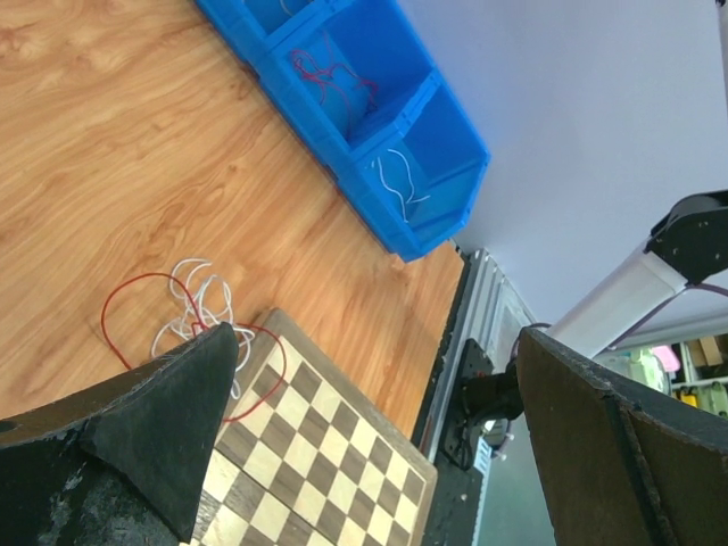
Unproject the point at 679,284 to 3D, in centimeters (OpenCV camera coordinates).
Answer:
(32.0, 1.2, 48.6)

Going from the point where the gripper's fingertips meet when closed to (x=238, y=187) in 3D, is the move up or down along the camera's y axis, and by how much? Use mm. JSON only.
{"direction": "up", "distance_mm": 109}

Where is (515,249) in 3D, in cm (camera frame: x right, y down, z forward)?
(27.9, -4.3, 89.5)

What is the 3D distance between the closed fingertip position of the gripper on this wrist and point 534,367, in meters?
0.047

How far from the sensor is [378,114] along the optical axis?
69.6 cm

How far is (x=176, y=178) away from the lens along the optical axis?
46.8 centimetres

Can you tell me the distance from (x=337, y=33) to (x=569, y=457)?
0.739m

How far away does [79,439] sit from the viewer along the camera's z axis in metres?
0.071

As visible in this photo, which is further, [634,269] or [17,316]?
[634,269]

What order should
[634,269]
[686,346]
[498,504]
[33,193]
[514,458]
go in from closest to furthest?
1. [33,193]
2. [634,269]
3. [498,504]
4. [514,458]
5. [686,346]

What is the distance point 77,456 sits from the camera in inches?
2.79

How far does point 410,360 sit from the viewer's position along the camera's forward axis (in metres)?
0.648

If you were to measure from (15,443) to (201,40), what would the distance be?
0.572m

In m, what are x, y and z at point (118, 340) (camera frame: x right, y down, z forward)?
(-0.190, 0.052, 0.385)

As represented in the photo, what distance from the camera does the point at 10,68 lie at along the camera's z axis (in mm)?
387

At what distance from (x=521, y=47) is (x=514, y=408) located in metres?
0.495

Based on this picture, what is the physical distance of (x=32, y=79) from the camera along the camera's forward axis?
15.62 inches

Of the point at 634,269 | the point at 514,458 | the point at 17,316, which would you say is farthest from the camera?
the point at 514,458

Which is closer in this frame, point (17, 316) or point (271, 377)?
point (17, 316)

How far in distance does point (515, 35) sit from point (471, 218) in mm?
314

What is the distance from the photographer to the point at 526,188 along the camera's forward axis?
808 millimetres

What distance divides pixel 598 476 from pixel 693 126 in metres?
0.746

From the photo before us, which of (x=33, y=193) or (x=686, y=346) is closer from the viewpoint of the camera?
(x=33, y=193)

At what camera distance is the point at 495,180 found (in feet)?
2.686

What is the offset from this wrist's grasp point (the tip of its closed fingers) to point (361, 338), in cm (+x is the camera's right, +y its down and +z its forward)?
(-0.6, 6.0, 44.2)

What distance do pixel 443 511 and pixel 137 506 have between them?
0.580 meters

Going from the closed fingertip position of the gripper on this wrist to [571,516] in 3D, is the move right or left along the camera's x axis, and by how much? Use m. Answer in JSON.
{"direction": "right", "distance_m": 0.042}
